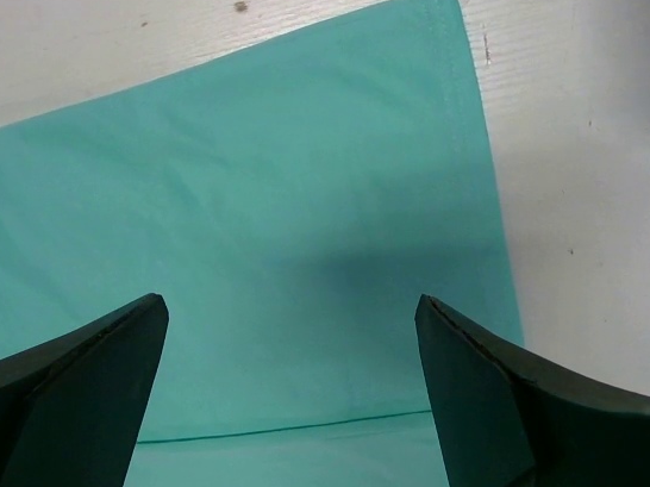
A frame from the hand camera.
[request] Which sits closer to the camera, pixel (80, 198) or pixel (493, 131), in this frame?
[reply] Pixel (493, 131).
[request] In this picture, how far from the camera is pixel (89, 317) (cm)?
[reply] About 30.1 centimeters.
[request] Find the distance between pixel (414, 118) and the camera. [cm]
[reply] About 24.5 centimeters.
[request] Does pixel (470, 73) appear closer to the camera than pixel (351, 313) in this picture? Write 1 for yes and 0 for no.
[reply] 1
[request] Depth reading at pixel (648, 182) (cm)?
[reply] About 23.7 centimeters.
